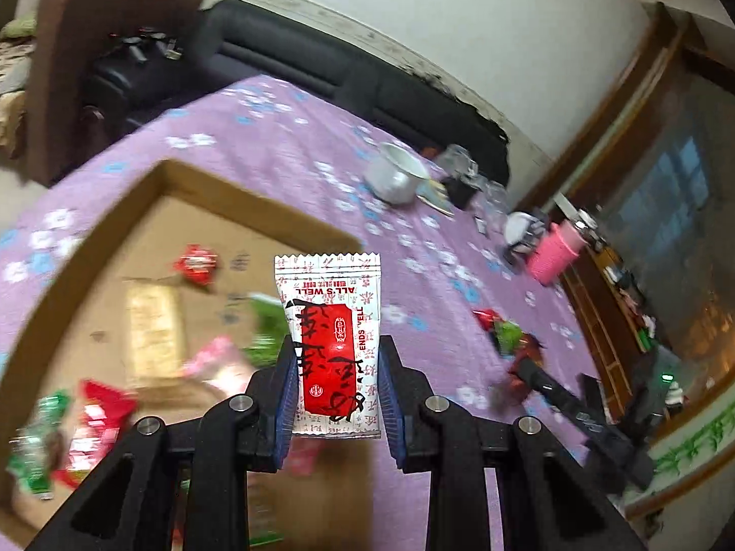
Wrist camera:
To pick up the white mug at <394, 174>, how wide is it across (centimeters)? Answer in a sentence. From the image, the width of the white mug at <394, 174> is estimated at 8.3cm.
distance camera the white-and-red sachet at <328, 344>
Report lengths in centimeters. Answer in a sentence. Looking through the camera, the white-and-red sachet at <328, 344> is about 11.0cm away.
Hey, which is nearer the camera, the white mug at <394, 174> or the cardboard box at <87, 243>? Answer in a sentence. Of the white mug at <394, 174> and the cardboard box at <87, 243>, the shallower in depth is the cardboard box.
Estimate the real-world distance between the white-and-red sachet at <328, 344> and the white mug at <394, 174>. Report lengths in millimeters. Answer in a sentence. From the white-and-red sachet at <328, 344> to the white mug at <394, 174> it is 345mm.
